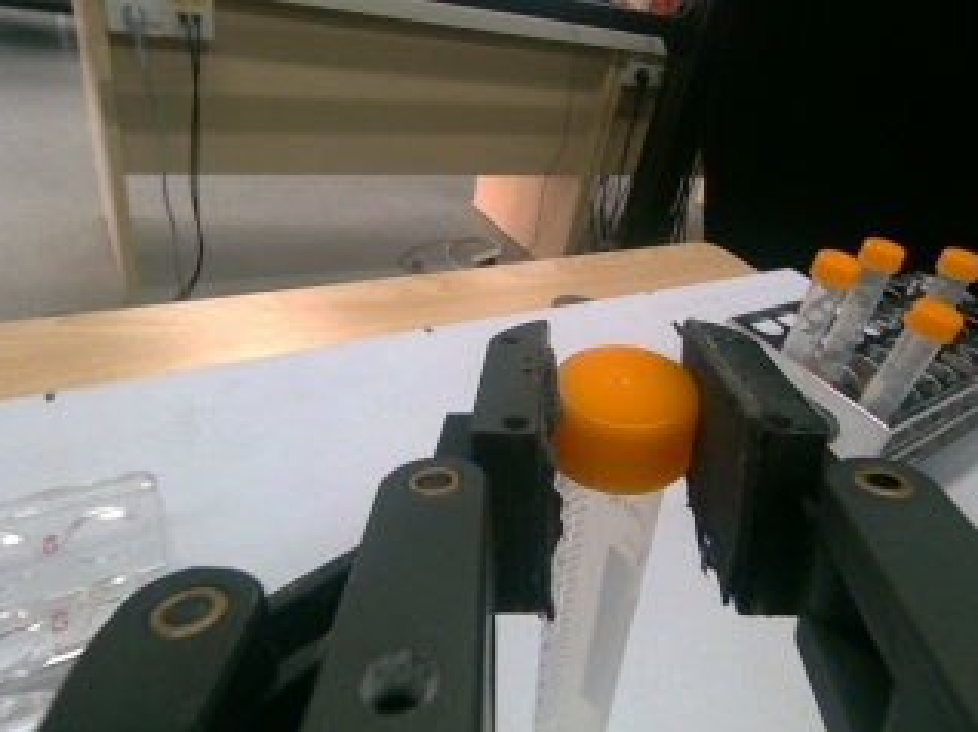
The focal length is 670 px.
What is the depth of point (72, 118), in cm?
237.5
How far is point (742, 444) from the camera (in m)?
0.079
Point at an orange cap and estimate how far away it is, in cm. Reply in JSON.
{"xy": [625, 425], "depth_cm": 9.1}
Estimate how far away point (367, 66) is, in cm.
142.1
